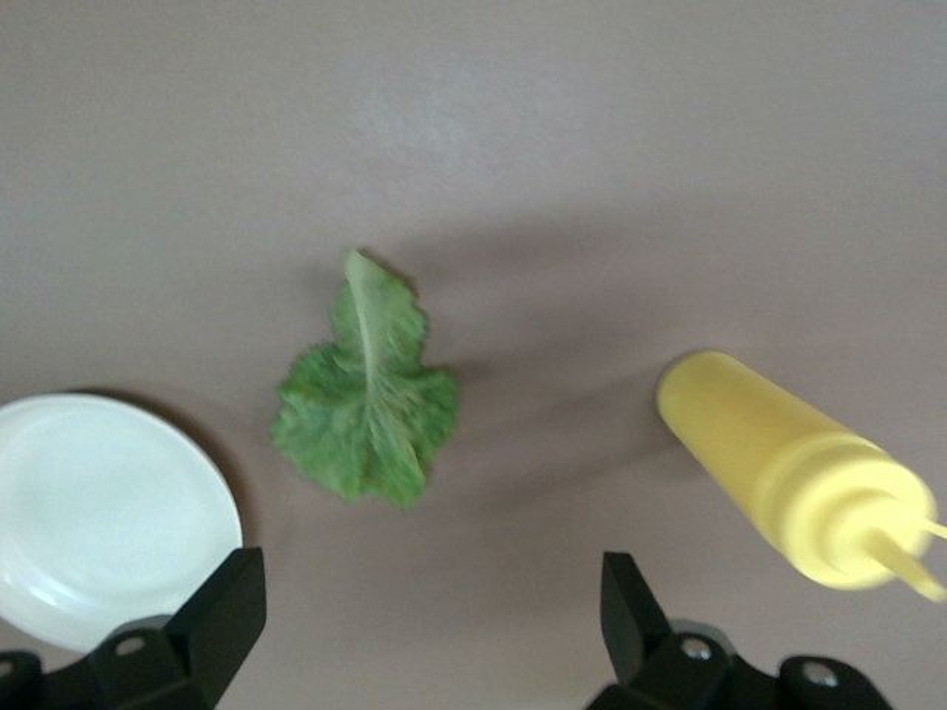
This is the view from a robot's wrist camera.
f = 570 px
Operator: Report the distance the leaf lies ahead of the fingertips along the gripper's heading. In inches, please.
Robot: 8.4 inches or so.
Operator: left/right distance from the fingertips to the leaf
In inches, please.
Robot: Maybe 2.4 inches to the left.
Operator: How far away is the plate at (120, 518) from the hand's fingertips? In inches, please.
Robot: Close to 13.7 inches.
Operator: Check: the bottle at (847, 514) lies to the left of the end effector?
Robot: No
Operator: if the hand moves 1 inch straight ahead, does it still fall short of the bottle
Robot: Yes
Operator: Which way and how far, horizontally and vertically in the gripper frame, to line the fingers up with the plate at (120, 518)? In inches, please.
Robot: It's 9.5 inches to the left and 3.3 inches down.
